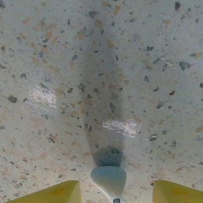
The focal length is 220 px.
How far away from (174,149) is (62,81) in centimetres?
5.8

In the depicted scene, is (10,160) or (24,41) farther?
(10,160)

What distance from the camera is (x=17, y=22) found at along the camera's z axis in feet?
0.268

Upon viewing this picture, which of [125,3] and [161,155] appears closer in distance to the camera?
[125,3]

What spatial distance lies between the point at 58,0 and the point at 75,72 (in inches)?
1.01

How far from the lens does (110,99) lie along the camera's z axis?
0.299 ft

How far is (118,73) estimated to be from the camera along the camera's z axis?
0.086 meters

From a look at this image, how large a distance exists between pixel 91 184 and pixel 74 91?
5.1cm

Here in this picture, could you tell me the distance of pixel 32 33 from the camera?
3.26 inches

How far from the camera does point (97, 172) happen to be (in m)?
0.103

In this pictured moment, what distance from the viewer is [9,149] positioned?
10.7 cm

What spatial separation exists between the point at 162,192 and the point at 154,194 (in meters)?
0.015

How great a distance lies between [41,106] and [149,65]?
0.048 meters

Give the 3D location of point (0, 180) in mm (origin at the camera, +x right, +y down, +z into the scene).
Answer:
(-53, 41, 116)

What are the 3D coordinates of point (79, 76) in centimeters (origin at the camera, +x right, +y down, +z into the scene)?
(-0.8, -1.0, 8.8)

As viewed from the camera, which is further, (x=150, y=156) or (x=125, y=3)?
(x=150, y=156)

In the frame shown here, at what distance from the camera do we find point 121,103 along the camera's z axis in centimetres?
9.1

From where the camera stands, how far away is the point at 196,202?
0.221 ft

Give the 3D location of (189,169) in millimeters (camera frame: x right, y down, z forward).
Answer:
(42, 33, 103)

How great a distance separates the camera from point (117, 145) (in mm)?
101
